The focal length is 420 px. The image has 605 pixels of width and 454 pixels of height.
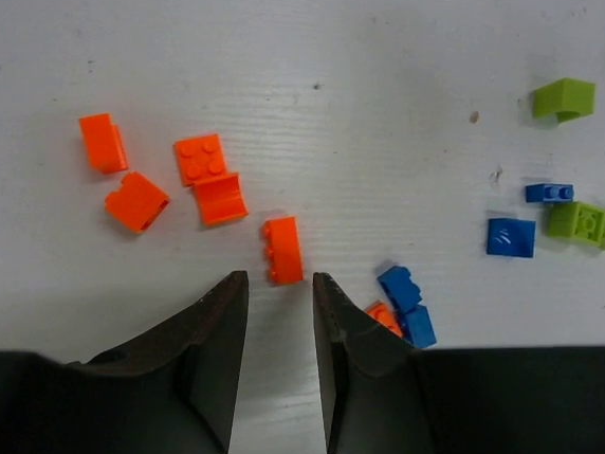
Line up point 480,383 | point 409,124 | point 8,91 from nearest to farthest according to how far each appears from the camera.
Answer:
point 480,383, point 8,91, point 409,124

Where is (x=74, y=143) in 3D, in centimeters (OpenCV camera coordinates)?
(-7.8, -2.9, 14.2)

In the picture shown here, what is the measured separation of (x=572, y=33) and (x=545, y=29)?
15mm

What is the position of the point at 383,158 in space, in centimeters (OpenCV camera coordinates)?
(3.3, -2.8, 16.8)

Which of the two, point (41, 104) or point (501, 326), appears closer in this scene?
point (41, 104)

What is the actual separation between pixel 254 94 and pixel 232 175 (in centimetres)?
3.4

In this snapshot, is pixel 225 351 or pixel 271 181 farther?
pixel 271 181

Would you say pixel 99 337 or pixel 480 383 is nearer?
pixel 480 383

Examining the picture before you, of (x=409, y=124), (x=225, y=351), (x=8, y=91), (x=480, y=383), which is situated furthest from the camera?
(x=409, y=124)

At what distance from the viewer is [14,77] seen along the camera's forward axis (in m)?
0.138

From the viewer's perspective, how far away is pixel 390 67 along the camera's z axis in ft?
0.557

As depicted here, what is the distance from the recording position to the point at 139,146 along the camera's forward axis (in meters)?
0.147

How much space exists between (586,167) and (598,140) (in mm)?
15

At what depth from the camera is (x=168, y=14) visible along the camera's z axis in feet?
0.491

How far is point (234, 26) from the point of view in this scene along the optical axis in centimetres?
15.5

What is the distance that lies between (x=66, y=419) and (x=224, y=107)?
0.129 metres

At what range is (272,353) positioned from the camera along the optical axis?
157 millimetres

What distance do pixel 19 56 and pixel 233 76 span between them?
0.233 ft

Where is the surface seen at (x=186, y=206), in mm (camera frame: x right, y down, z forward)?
(-42, -7, 150)

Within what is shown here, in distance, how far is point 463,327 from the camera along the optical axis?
176mm

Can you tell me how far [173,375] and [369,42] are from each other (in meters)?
0.149

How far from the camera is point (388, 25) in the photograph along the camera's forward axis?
17.0 centimetres

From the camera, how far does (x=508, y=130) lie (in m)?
0.182
